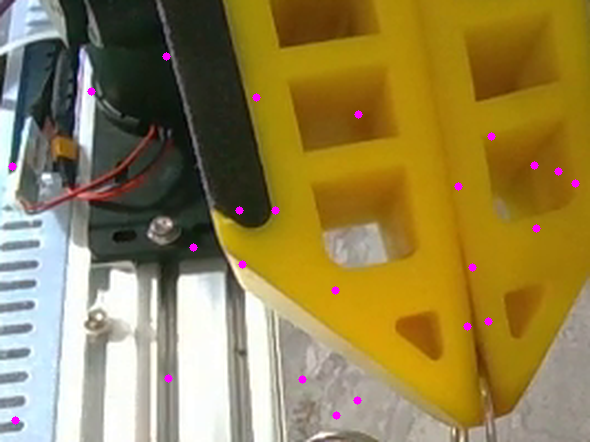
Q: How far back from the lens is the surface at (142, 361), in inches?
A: Approximately 15.4 in
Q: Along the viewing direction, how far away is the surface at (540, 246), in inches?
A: Approximately 3.7 in
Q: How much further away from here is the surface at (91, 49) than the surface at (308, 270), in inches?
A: Approximately 12.5 in
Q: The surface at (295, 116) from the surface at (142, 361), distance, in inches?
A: Approximately 12.3 in
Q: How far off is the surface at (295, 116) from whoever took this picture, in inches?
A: Approximately 3.7 in
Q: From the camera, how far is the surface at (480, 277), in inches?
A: Approximately 3.7 in
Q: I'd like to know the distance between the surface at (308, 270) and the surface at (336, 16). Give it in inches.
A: Approximately 1.2 in
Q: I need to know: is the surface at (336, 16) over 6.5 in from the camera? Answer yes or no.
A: No
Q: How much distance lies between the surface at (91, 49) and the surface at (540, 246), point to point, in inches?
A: Approximately 13.6 in
